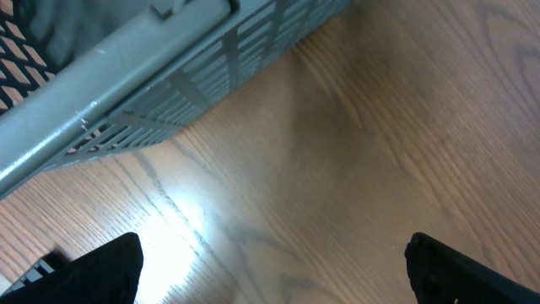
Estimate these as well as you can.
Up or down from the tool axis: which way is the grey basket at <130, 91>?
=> Go up.
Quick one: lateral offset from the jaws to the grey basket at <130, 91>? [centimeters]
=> Roughly 4.1 cm to the left.
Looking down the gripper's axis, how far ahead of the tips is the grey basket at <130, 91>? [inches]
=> Approx. 0.4 in.
